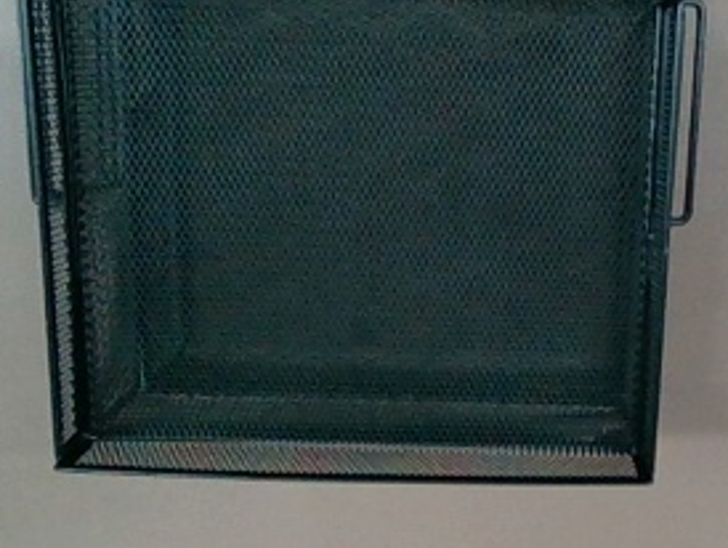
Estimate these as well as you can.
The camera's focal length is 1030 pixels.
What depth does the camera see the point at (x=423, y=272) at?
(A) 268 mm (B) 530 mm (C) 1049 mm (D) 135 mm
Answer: (B)
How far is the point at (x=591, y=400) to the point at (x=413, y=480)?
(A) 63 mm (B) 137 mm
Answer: (B)
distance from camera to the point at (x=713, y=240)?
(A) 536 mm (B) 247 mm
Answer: (A)
